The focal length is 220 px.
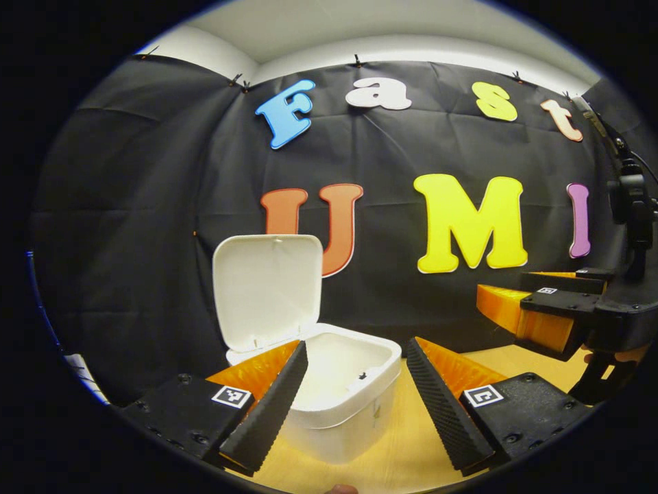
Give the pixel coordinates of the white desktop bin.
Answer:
(343,425)

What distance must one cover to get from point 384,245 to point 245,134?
0.67m

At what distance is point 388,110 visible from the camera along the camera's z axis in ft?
1.84

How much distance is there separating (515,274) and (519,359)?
0.33 m

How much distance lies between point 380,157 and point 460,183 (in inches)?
9.63

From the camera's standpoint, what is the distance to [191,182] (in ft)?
2.02

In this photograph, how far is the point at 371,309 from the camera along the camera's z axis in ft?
1.87

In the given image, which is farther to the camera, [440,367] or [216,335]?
[216,335]

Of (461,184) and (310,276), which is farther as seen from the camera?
(461,184)

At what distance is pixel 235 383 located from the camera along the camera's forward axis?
82mm

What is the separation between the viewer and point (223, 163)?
0.66m

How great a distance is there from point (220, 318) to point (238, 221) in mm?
476

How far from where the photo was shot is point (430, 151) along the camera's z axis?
0.52m

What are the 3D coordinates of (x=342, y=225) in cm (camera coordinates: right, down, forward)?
(3.6, -6.7, 59.4)

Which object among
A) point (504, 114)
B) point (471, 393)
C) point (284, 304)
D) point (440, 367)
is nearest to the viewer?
point (471, 393)

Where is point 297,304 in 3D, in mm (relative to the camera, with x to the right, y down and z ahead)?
(-54, 108, 349)

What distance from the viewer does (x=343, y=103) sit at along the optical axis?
607 millimetres

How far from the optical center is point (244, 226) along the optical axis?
64.7 cm
